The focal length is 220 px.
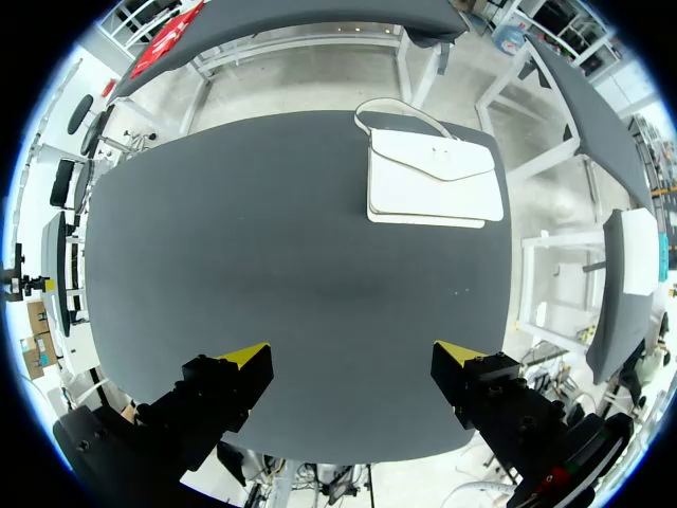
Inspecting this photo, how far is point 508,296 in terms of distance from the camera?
33.0 cm

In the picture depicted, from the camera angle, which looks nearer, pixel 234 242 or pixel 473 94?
pixel 234 242

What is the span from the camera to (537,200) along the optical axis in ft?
3.56

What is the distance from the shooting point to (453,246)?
33.0cm

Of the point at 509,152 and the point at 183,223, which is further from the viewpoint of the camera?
the point at 509,152

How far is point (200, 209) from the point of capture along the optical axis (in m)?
0.33

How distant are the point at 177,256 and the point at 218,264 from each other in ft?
0.34

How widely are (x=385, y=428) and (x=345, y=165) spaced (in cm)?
46.4

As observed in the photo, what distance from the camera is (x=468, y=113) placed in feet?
3.55

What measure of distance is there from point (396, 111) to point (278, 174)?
1.10 metres

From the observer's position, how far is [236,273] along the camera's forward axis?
1.077 feet

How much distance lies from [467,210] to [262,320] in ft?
1.13

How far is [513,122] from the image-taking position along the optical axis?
3.568 ft

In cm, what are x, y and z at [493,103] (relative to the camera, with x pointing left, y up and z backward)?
(-105.5, 118.2, -108.6)

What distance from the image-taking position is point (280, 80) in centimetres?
107.4

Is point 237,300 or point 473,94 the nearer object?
point 237,300

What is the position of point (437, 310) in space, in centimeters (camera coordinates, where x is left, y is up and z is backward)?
(-13.6, -7.6, -33.0)

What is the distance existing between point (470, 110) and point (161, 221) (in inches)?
66.28

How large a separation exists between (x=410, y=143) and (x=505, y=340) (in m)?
1.35

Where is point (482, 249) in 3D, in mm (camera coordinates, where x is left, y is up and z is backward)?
(-222, 22, -330)

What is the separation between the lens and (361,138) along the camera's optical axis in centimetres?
33.0
